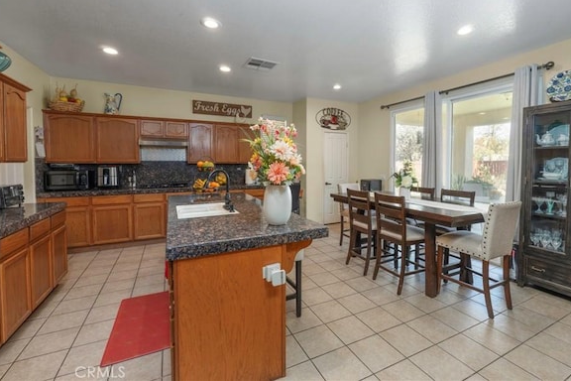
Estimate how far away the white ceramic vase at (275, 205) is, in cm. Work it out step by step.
Endpoints: (277, 185), (277, 225)
Actual size ≈ 25.7 cm
Size in pixels = 225 − 185 = 40 px
Focal length ≈ 270 px
Depth = focal length × actual size / size in pixels = 270 × 25.7 / 40 = 173.5 cm
